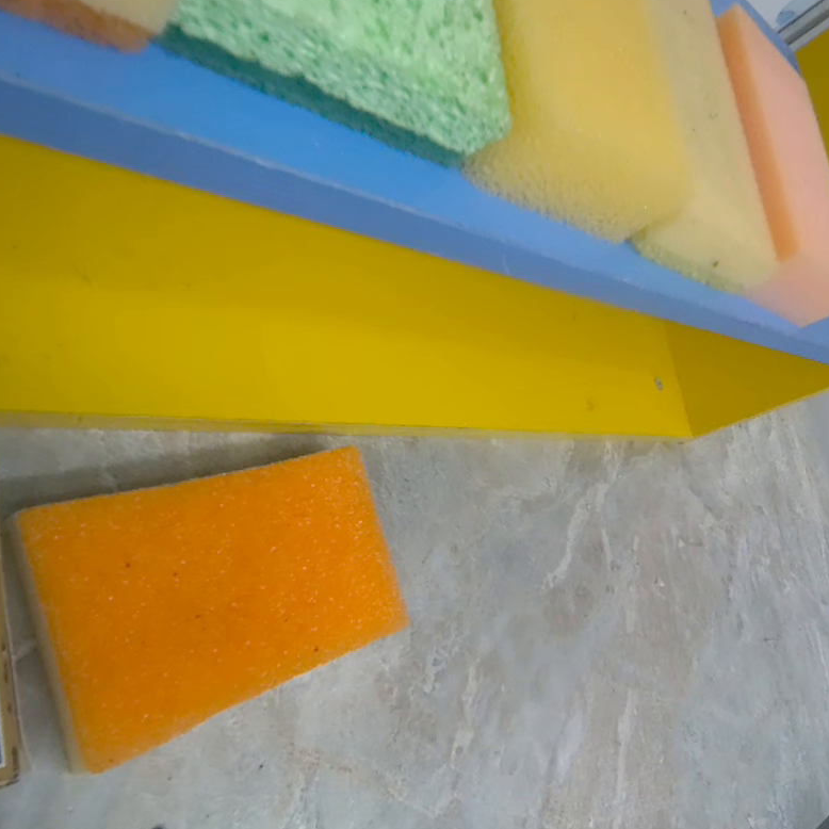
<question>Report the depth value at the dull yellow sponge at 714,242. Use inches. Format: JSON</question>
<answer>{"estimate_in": 8.9}</answer>
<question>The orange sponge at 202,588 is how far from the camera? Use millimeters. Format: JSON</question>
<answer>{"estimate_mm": 225}</answer>
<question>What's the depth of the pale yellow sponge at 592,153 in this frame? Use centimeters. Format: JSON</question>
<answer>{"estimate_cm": 17.0}</answer>
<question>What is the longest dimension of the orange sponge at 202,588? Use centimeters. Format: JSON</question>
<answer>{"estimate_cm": 11.5}</answer>
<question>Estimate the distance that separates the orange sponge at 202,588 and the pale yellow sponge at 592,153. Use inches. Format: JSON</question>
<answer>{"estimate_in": 6.6}</answer>
